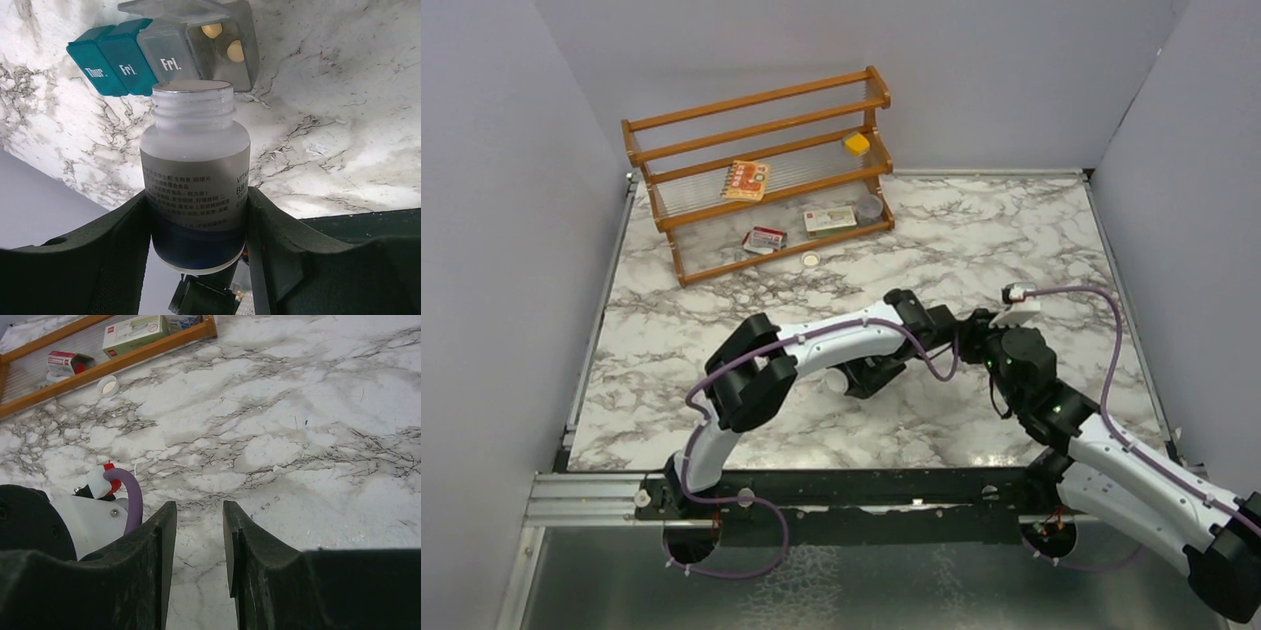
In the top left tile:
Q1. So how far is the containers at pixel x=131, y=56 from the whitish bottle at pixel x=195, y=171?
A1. That's roughly 8.3 cm.

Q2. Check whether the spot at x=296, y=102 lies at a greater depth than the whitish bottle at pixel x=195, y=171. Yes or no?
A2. Yes.

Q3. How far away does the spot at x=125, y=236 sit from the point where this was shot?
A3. About 9.5 cm from the camera.

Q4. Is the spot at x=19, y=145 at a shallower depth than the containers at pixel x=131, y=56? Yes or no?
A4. No.

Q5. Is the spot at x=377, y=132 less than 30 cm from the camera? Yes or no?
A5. Yes.

